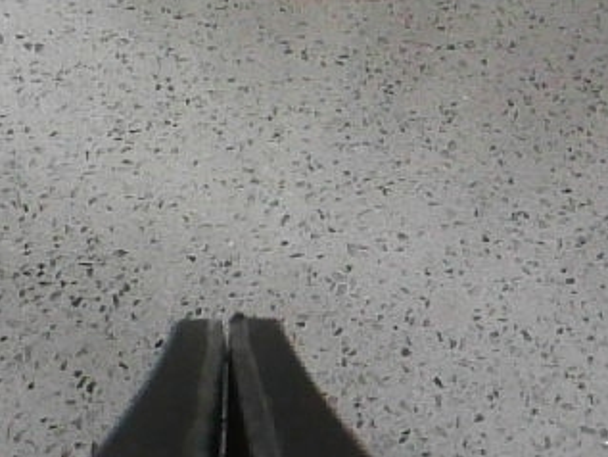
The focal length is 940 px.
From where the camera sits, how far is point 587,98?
297mm

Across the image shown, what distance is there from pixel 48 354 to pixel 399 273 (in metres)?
0.091

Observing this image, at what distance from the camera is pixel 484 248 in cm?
25.8

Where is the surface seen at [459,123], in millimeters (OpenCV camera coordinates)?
(46, -31, 282)

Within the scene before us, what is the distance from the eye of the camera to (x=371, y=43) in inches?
11.68

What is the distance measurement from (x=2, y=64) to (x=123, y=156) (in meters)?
0.048

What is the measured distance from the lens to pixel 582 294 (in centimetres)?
25.6

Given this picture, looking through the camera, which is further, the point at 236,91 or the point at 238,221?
the point at 236,91

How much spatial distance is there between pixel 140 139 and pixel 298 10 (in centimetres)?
7.4

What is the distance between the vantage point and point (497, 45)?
0.305 metres

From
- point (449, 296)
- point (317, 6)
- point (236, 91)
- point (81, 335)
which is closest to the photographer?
point (81, 335)

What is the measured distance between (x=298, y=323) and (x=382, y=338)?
0.83 inches

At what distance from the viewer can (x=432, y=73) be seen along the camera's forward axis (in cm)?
29.3

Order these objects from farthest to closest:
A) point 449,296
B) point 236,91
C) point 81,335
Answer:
point 236,91, point 449,296, point 81,335

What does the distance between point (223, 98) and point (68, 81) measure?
45 millimetres

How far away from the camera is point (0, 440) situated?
8.25 inches

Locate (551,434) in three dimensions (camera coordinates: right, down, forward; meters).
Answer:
(0.057, 0.048, 0.232)

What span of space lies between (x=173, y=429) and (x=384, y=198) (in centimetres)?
18.1

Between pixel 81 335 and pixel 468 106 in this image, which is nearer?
pixel 81 335

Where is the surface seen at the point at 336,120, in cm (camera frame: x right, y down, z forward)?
(1.0, -3.2, 27.6)

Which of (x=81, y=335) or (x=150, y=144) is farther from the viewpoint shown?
(x=150, y=144)

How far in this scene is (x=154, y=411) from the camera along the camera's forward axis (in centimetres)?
9.0

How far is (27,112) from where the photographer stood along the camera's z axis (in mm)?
258
